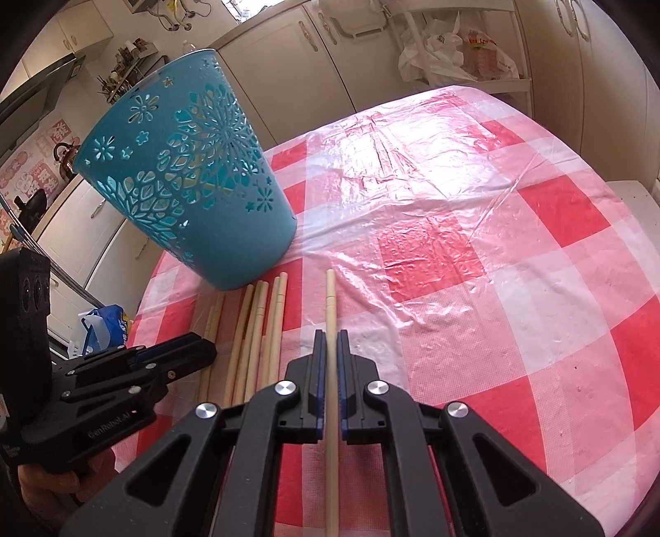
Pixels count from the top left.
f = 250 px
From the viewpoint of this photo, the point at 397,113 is 26.9 centimetres away.
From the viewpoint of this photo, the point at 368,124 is 27.8 centimetres away.
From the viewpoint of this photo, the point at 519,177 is 14.1 centimetres away.
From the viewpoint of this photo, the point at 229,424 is 6.5 centimetres away.
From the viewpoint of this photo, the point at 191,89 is 9.6 centimetres away.
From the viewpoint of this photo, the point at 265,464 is 4.5 centimetres away.
